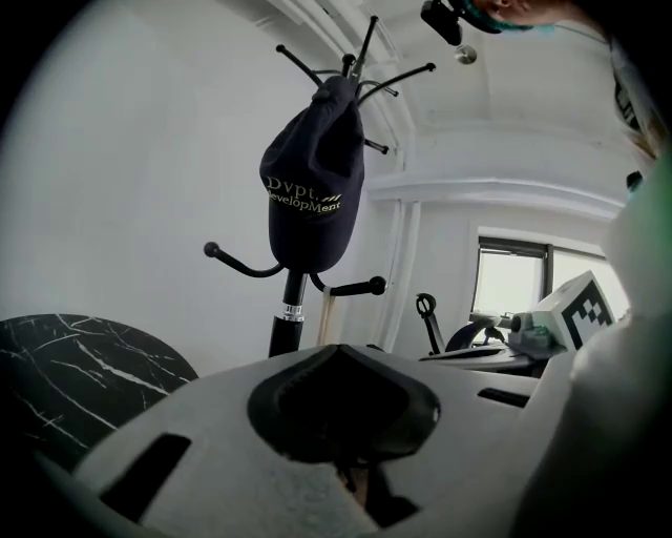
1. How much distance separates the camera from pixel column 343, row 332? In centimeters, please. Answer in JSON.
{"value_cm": 165.6}
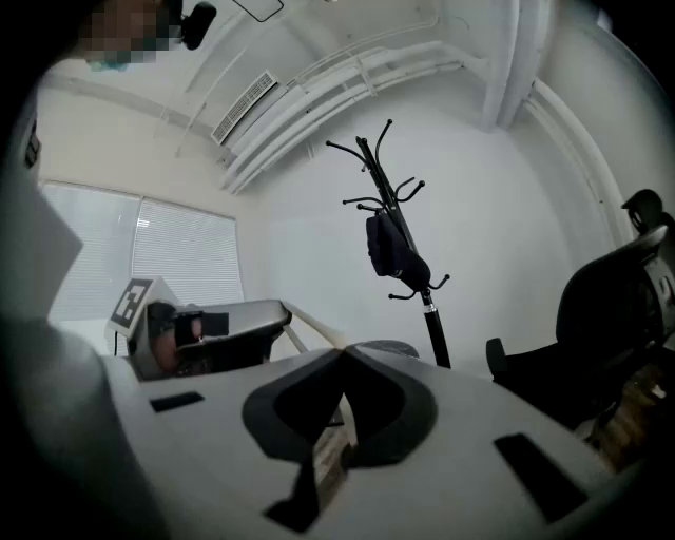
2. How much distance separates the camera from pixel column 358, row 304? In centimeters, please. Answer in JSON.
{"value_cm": 124.1}
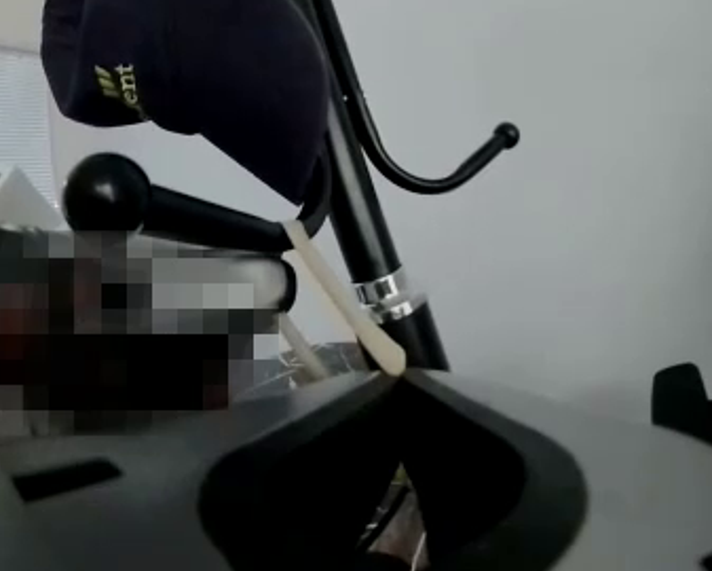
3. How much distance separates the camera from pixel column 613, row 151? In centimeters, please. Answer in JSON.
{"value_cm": 52.6}
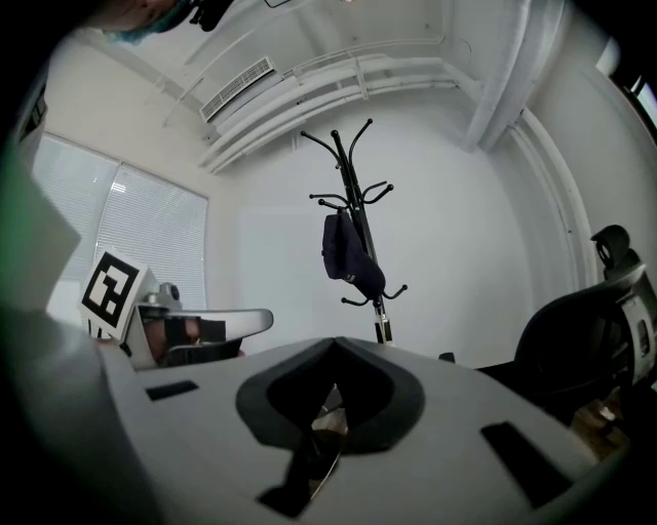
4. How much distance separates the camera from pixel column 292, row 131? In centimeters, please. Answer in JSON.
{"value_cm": 153.8}
